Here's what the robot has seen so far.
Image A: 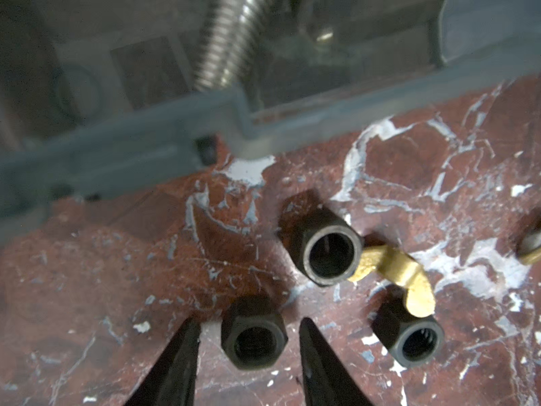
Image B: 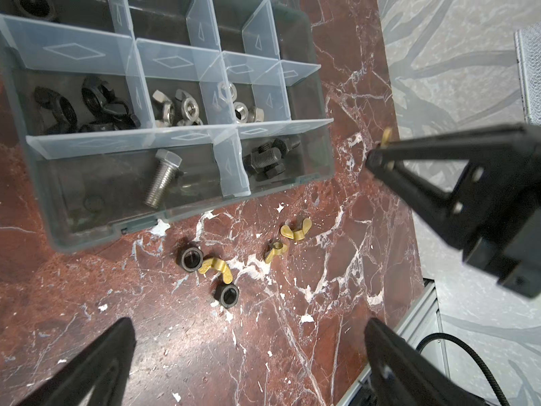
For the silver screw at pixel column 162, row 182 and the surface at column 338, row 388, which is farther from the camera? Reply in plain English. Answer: The surface at column 338, row 388 is farther.
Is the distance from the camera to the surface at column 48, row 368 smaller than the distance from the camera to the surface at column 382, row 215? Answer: yes
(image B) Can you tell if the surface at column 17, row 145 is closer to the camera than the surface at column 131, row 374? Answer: yes
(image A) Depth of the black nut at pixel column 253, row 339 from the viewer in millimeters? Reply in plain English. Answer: The depth is 93 mm.
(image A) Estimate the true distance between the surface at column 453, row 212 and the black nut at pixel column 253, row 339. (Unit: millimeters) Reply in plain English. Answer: My estimate is 100 mm.
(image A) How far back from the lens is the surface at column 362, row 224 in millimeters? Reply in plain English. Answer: About 99 mm.
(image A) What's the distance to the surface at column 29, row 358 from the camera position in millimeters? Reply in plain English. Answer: It's roughly 84 mm from the lens.
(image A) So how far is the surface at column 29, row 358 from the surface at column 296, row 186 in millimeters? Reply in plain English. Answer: Somewhere around 126 mm.
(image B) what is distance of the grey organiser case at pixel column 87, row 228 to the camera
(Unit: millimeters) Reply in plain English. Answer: Estimated at 178 mm.
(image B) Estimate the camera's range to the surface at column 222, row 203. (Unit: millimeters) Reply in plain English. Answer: The surface at column 222, row 203 sits about 210 mm away.
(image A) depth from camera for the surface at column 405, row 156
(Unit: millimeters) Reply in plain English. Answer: Depth: 95 mm.
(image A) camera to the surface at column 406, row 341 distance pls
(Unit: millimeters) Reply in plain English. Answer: Depth: 107 mm.
